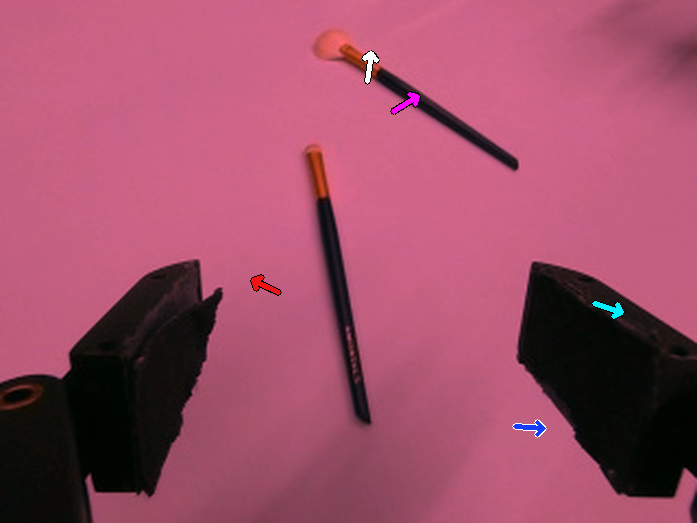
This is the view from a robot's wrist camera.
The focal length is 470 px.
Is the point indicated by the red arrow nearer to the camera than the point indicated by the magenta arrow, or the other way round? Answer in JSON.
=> {"answer": "point indicated by the red arrow"}
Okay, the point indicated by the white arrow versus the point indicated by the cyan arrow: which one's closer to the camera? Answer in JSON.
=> {"answer": "point indicated by the cyan arrow"}
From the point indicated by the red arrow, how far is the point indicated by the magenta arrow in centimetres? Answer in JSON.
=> {"answer_cm": 16.5}
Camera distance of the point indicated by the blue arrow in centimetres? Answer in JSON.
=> {"answer_cm": 18.7}
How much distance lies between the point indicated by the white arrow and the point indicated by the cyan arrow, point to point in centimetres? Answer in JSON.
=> {"answer_cm": 29.6}
